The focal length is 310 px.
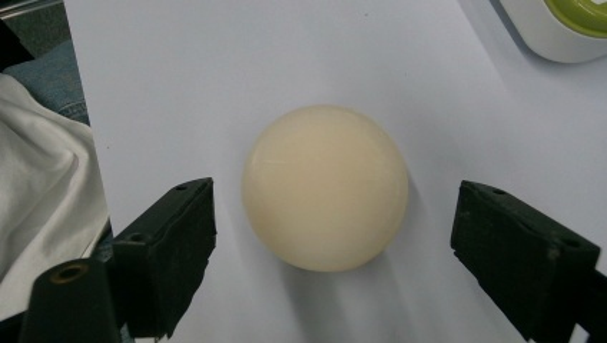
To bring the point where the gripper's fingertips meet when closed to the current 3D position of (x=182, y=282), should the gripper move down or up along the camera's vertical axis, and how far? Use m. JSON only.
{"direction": "down", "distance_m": 0.019}

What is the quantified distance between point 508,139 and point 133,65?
0.202 metres

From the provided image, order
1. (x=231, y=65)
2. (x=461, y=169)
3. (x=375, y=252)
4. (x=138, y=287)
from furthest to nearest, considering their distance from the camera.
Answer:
(x=231, y=65) → (x=461, y=169) → (x=375, y=252) → (x=138, y=287)

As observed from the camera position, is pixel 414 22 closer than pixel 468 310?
No

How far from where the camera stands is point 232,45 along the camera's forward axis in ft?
0.567

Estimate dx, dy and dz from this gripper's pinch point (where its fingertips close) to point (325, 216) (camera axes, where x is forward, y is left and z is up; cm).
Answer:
(0.3, 0.0, -1.0)

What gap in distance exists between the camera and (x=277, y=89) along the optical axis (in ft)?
0.541

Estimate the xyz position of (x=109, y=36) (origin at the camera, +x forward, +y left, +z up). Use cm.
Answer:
(17.9, 11.2, 7.8)

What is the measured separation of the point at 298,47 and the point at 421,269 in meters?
0.129

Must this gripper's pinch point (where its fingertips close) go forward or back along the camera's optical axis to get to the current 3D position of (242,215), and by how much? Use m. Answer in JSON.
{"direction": "forward", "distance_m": 0.038}

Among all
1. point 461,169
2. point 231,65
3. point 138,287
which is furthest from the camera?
point 231,65

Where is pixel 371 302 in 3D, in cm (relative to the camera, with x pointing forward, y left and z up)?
(13.8, -3.0, -5.8)

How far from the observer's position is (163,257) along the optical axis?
0.212 feet

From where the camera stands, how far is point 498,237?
7.5 centimetres

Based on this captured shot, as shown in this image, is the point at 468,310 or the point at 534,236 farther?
the point at 468,310

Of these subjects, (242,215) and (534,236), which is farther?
(242,215)

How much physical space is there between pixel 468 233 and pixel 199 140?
128 millimetres

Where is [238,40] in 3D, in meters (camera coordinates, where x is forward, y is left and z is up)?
(0.173, 0.036, 0.073)

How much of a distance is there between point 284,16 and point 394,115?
8.4cm

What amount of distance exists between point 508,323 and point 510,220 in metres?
0.091

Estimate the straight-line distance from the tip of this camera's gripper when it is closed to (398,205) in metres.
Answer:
0.028

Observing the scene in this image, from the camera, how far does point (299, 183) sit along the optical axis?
0.118 metres

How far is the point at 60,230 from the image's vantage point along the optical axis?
226 millimetres

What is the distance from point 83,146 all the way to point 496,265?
0.293m

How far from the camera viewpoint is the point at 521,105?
155mm

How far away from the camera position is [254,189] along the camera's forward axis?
0.399 feet

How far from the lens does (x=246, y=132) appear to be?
160 mm
